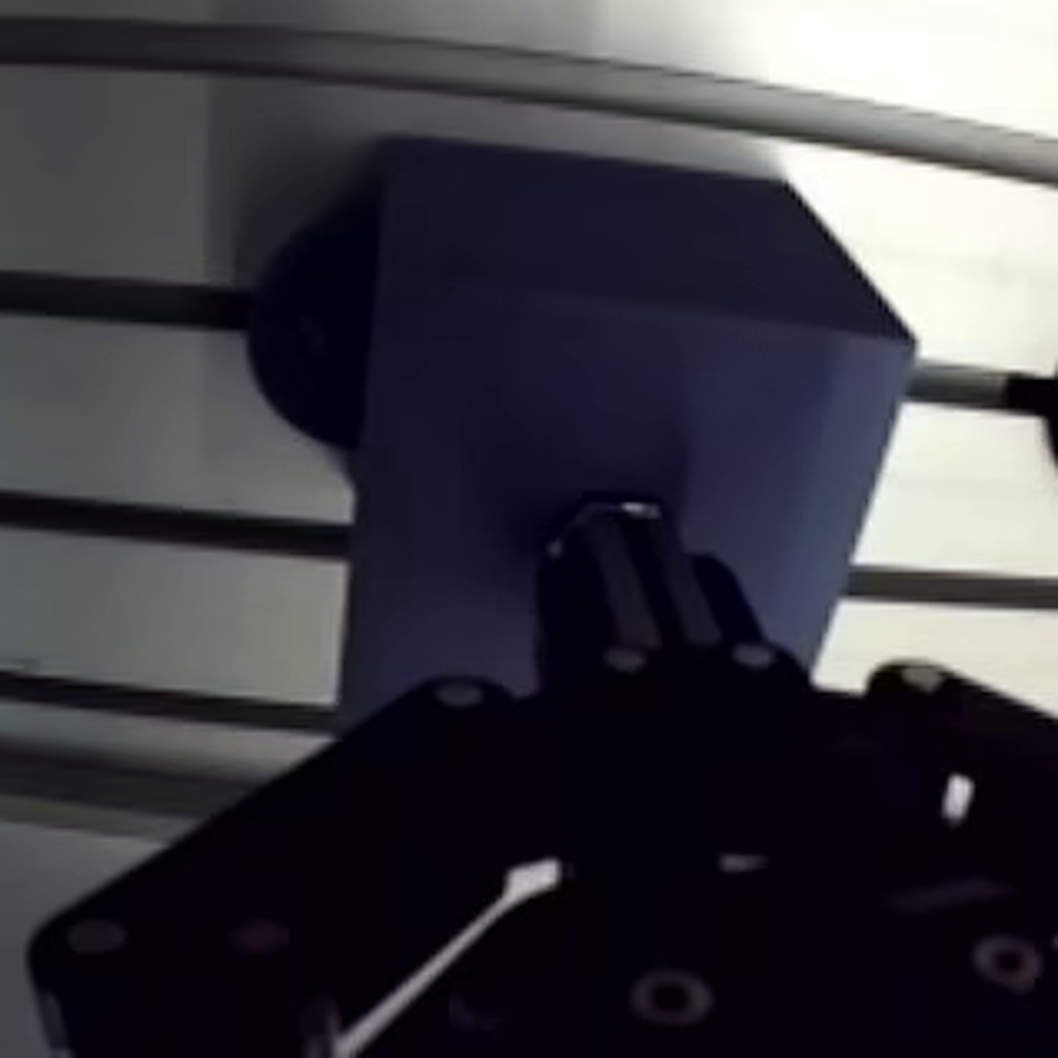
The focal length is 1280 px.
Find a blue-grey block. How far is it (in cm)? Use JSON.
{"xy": [640, 337], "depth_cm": 16.5}
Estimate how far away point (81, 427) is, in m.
0.251
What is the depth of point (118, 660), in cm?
28.1
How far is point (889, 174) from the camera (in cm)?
22.2
